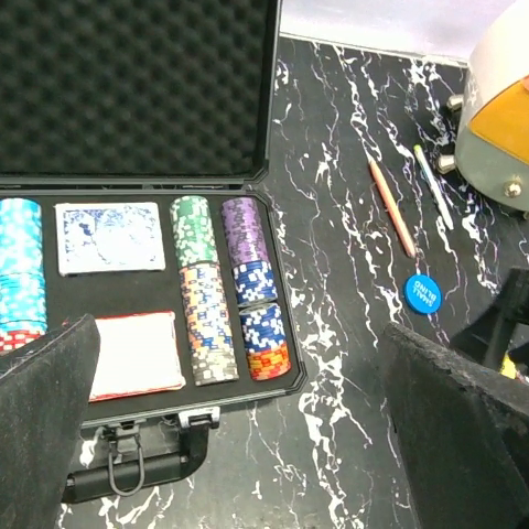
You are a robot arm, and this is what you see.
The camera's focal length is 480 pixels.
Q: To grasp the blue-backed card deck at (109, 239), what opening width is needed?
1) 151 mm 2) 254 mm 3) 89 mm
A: 3)
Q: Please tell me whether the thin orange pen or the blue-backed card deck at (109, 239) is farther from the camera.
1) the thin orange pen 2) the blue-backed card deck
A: 1)
